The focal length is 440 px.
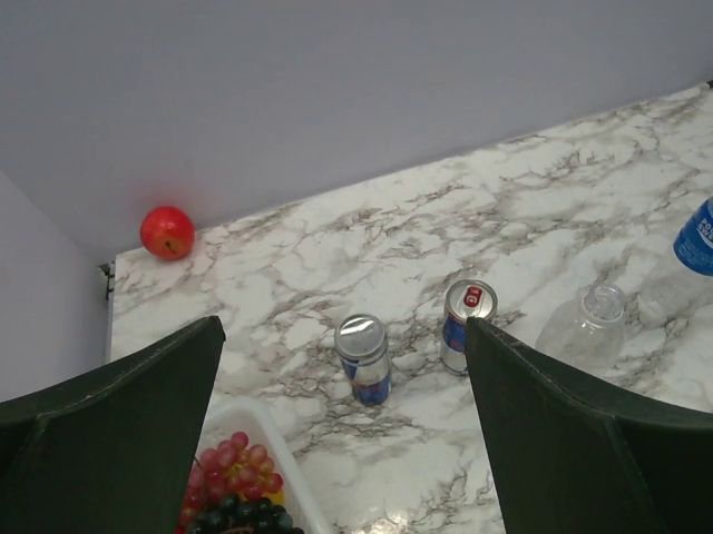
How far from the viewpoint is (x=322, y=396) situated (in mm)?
532

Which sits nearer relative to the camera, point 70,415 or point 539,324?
point 70,415

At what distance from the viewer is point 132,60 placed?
0.50 metres

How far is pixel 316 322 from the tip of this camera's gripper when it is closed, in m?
0.45

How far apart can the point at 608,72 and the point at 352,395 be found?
688mm

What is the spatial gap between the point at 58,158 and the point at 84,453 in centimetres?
62.5

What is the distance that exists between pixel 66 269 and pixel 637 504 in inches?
29.13

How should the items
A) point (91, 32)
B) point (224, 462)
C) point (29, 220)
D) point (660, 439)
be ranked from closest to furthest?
point (660, 439) < point (224, 462) < point (91, 32) < point (29, 220)

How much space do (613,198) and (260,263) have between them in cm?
55.4

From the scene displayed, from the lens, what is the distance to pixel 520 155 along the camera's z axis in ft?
2.46

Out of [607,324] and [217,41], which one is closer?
[607,324]

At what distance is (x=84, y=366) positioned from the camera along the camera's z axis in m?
0.60

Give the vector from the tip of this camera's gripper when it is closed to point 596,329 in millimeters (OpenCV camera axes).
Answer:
(198, 28, 202)

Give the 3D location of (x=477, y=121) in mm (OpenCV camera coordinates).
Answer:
(199, -255, 735)

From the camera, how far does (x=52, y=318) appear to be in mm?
565

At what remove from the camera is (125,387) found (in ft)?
0.30

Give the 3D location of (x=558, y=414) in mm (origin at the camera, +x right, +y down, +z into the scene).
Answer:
(36, 26, 79)

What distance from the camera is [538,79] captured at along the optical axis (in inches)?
27.69

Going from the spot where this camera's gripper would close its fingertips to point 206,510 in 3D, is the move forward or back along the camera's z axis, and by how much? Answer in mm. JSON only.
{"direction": "forward", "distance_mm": 248}

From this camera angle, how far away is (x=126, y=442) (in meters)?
0.09

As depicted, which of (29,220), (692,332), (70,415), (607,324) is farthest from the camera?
(29,220)

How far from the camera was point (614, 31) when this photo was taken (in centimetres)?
67.6

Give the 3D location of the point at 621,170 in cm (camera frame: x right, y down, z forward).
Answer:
(42.6, -16.6, 70.3)

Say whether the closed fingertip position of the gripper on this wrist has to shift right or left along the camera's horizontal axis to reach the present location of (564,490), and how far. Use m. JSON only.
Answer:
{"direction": "right", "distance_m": 0.043}

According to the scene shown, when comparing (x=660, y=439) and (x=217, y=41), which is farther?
(x=217, y=41)

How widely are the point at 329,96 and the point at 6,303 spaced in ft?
1.56

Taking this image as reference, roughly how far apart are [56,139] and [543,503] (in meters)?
0.66
